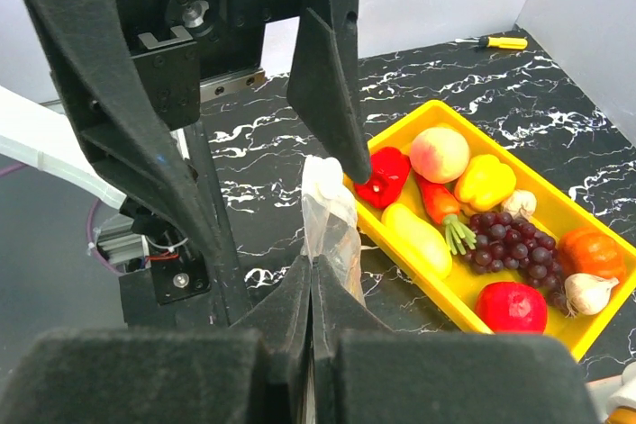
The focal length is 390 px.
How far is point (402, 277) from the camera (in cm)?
53.3
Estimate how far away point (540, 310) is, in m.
0.443
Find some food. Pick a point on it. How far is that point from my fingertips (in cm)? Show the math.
Where the fingertips would meet: pixel (311, 262), depth ~ 14.9 cm
Food: pixel (438, 153), depth ~ 51.8 cm
Ahead = object depth - fingertip depth = 51.8 - 14.9 = 36.9 cm
Right of the fingertips ~ 16.4 cm
Down from the fingertips ~ -9.7 cm
Distance = sqrt(ahead**2 + right**2 + down**2) = sqrt(36.9**2 + 16.4**2 + (-9.7)**2) = 41.5 cm
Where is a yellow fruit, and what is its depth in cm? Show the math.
Location: (417, 232)
Opposite edges: (389, 206), (451, 267)
Size in pixels = sqrt((451 - 389)**2 + (267 - 206)**2) = 87 px
Real size ~ 11.3 cm
Depth = focal length * real size / size in pixels = 390 * 11.3 / 87 = 50.7 cm
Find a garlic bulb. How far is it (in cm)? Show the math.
Location: (586, 288)
Opposite edges: (586, 314), (592, 276)
Size in pixels = sqrt((592 - 586)**2 + (314 - 276)**2) = 38 px
Real size ~ 4.6 cm
Depth = focal length * real size / size in pixels = 390 * 4.6 / 38 = 47.2 cm
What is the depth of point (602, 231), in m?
0.511
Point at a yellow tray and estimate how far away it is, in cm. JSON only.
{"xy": [560, 216], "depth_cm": 54.9}
